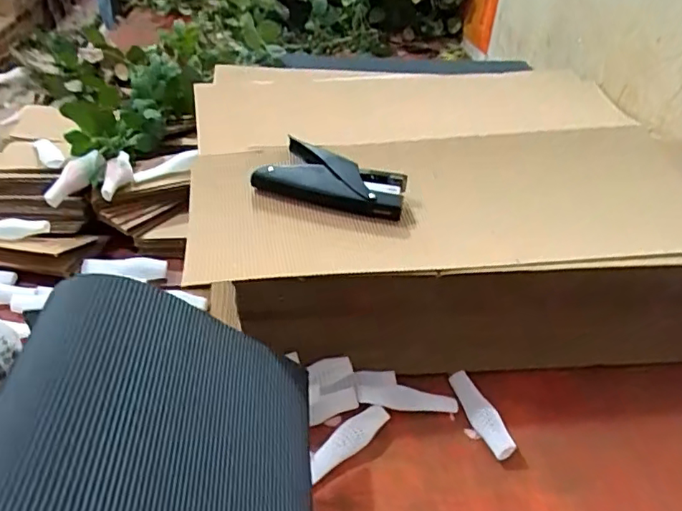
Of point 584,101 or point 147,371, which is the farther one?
point 584,101

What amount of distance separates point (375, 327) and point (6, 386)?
323 millimetres

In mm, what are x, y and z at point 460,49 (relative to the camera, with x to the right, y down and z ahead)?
(341, -591, 1566)

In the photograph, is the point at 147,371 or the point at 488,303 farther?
the point at 488,303

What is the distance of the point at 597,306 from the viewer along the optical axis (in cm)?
54.2

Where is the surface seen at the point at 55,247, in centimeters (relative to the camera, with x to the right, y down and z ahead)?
(-35.3, -0.9, 67.8)

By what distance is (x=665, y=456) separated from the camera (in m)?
0.53

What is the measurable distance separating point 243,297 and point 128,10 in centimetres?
155.0

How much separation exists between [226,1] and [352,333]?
121.8cm

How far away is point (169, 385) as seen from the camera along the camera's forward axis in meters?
0.43

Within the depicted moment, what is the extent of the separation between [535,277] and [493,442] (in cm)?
15.8

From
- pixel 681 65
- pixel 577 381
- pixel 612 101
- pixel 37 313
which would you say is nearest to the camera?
pixel 37 313

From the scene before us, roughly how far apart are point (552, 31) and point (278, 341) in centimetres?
86.4

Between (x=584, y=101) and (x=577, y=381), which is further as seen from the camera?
(x=584, y=101)

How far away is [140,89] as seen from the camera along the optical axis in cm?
88.4

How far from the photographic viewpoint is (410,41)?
1.46 m

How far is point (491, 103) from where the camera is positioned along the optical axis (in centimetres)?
99.2

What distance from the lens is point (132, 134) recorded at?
785 mm

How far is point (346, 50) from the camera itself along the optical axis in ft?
4.53

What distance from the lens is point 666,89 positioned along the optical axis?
0.75 metres

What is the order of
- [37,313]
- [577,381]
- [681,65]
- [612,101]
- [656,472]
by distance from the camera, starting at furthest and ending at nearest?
[612,101]
[681,65]
[577,381]
[656,472]
[37,313]

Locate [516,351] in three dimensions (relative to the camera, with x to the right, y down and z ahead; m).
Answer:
(0.187, 0.102, 0.582)

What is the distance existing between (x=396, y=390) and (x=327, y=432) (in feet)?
0.26
